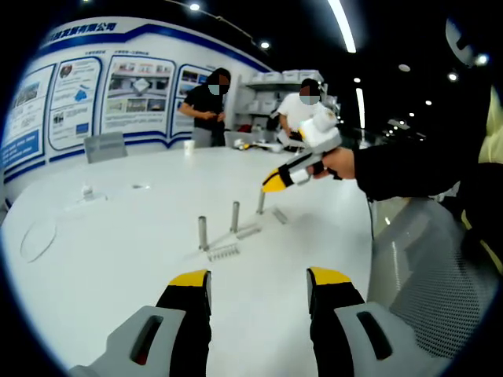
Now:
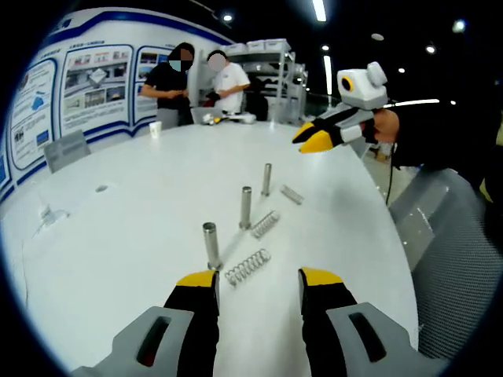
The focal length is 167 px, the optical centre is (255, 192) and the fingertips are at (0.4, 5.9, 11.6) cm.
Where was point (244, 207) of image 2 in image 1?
[234, 217]
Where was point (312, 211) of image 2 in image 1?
[294, 230]
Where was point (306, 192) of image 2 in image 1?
[293, 215]
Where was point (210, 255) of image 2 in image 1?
[200, 238]
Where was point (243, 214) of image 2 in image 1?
[233, 222]
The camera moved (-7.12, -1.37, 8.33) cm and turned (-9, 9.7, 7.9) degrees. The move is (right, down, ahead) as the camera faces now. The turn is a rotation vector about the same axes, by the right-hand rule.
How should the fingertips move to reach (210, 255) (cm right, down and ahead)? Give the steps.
Same point in image 1: (200, 238)
Lens distortion: too large to triangulate
Depth ≈ 14.3 cm
Right of the camera ≈ -4.2 cm
Down from the camera ≈ 5.8 cm
From the fingertips = (right, down, depth) - fingertips = (-4.2, 5.8, 14.3) - (0.4, 5.9, 11.6) = (-4.6, -0.1, 2.7) cm
Would closing now pinch that exact spot? no
